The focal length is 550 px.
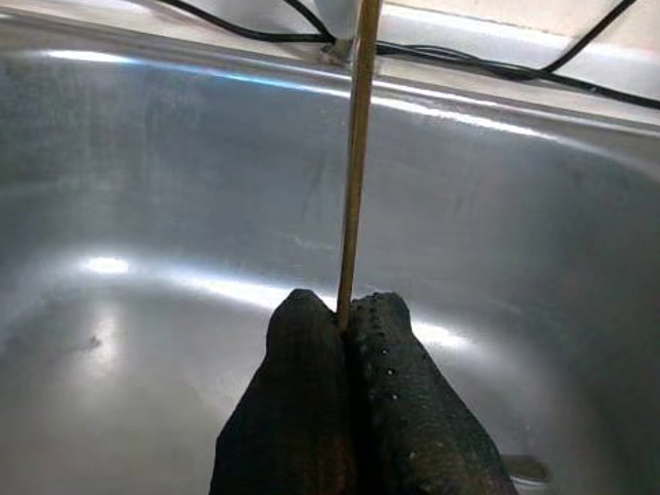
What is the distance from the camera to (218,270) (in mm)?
415

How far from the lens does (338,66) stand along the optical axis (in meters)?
0.375

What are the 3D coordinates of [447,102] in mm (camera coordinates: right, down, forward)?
(75, -92, 359)

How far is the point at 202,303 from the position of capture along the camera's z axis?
1.343 feet

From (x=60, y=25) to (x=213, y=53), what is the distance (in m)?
0.104

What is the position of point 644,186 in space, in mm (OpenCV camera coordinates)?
(182, -35, 327)

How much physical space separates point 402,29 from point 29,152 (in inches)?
10.92

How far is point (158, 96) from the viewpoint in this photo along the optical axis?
0.355 m

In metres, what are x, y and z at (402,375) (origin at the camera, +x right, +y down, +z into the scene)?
(0.009, 0.017, 0.071)

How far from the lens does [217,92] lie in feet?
1.162

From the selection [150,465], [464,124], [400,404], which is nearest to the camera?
[400,404]

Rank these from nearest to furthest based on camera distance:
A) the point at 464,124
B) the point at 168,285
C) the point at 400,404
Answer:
the point at 400,404
the point at 464,124
the point at 168,285

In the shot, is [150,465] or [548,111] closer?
[150,465]

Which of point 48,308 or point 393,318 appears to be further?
point 48,308

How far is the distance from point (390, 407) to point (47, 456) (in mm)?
308

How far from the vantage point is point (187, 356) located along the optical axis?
1.228ft

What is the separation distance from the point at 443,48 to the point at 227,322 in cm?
26.1

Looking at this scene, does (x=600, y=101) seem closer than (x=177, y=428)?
No

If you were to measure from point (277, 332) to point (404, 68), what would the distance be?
35.6 cm

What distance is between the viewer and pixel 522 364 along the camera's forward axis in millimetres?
394

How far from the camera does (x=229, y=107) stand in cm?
35.8

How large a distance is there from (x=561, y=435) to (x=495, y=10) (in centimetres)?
30.5

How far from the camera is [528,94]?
1.331 feet
